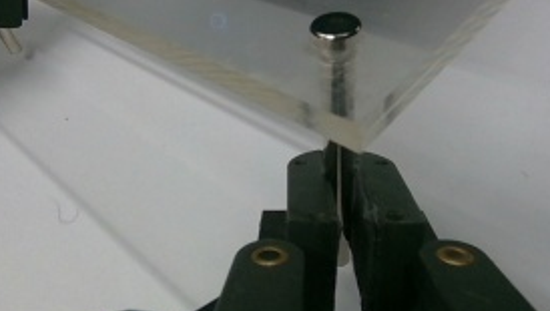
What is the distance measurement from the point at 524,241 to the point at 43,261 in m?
0.156

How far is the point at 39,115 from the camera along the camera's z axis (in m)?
0.210

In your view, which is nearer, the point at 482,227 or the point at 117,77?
the point at 482,227

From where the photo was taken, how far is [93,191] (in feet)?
0.559

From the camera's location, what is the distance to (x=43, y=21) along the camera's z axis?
0.263 meters

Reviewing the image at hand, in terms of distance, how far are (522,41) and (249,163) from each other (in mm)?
107

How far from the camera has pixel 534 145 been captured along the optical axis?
0.128 m

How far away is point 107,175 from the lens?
0.568 feet

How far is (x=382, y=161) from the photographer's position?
0.094 metres

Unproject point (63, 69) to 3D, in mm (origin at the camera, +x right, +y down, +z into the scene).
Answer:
(-107, -44, 227)

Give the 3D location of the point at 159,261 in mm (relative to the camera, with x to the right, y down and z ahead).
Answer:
(-37, 35, 143)

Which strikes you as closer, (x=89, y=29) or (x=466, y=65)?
(x=466, y=65)

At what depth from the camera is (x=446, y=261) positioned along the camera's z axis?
67 millimetres

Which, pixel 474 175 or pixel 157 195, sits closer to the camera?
pixel 474 175

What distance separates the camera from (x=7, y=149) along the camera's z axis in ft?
0.661

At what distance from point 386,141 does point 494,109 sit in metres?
0.037

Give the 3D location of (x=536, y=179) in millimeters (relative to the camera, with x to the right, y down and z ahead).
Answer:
(76, 7, 121)

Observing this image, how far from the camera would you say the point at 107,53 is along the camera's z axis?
224mm

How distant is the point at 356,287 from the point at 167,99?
0.123 meters

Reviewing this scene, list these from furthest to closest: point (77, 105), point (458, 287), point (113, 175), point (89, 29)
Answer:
point (89, 29) → point (77, 105) → point (113, 175) → point (458, 287)

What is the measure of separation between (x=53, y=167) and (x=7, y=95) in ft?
0.230

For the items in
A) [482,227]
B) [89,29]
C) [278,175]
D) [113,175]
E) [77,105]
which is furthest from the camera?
[89,29]

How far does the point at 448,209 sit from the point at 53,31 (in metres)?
0.234
